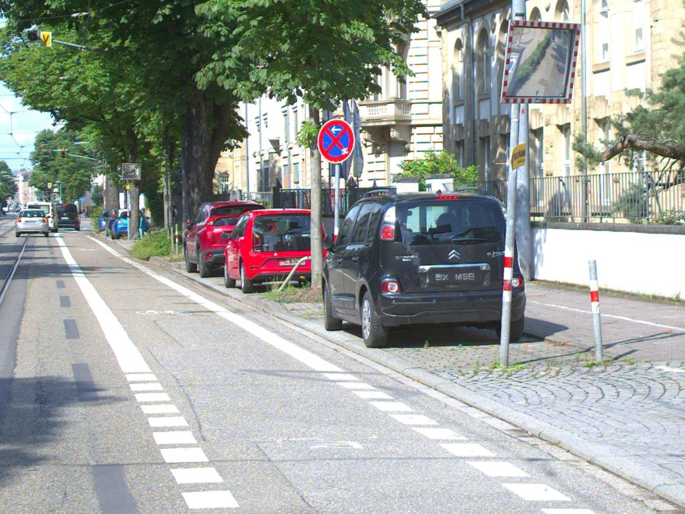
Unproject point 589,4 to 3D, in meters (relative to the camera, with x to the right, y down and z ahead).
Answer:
(6.69, -6.79, 42.99)

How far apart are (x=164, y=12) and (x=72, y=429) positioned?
3146cm

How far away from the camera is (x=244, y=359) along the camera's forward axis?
16.3 metres

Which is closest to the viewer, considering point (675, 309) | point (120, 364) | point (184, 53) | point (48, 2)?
point (120, 364)

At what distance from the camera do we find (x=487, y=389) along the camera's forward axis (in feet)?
45.4

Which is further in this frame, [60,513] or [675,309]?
[675,309]

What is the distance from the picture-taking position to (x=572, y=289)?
25963mm

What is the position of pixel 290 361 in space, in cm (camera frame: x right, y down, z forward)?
(-53, 106, 1625)

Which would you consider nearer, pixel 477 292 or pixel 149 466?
pixel 149 466

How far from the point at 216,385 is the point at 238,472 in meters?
4.58

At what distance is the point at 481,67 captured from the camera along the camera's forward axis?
178 ft

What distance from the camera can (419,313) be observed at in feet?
54.4

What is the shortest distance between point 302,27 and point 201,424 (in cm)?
1544

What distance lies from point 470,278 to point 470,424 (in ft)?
16.0

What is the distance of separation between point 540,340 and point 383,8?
31.5 ft

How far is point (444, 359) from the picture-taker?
1642cm

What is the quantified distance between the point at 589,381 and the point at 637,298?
9190mm

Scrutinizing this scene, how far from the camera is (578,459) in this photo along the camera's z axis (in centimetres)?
1038

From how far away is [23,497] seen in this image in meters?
8.53

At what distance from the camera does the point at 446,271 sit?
54.4 feet

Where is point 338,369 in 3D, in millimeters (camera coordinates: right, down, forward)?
(-36, 1091, 15595)

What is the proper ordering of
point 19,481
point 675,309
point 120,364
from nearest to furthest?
1. point 19,481
2. point 120,364
3. point 675,309

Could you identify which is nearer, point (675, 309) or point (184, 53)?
point (675, 309)
